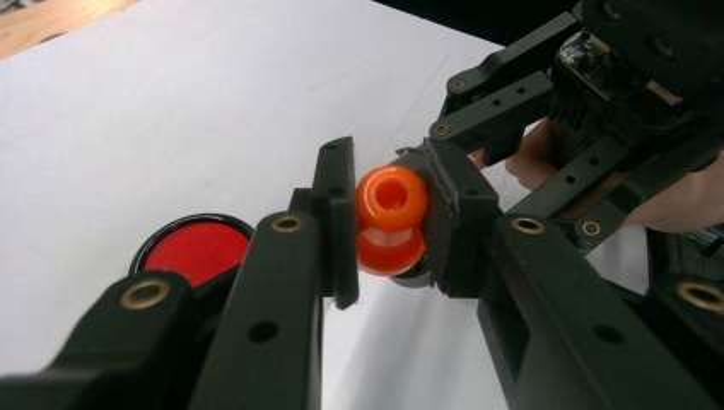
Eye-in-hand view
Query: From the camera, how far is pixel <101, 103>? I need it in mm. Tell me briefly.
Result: Around 277 mm.
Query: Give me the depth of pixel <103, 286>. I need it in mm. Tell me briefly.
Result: Pixel <103, 286> sits about 190 mm away.
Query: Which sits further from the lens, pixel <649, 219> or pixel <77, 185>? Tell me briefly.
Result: Pixel <77, 185> sits farther back.
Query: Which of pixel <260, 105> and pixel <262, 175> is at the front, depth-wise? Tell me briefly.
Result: pixel <262, 175>
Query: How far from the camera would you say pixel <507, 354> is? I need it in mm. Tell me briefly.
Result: Roughly 73 mm from the viewpoint.
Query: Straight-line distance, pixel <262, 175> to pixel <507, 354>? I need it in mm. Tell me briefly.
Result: About 210 mm.
